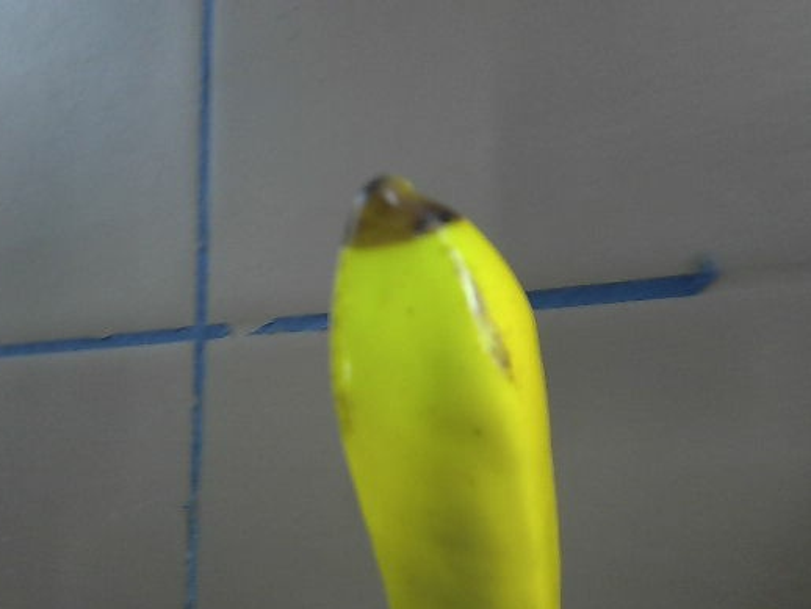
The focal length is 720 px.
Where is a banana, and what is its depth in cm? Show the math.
Location: (436, 360)
Opposite edges: (351, 474), (550, 455)
Apparent size = sqrt((550 - 351)^2 + (474 - 455)^2) = 200 px
True size: about 3.4 cm
Depth = focal length * true size / apparent size = 720 * 3.4 / 200 = 12.2 cm
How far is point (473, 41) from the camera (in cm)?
39.6
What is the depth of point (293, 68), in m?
0.456
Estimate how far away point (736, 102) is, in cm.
32.6
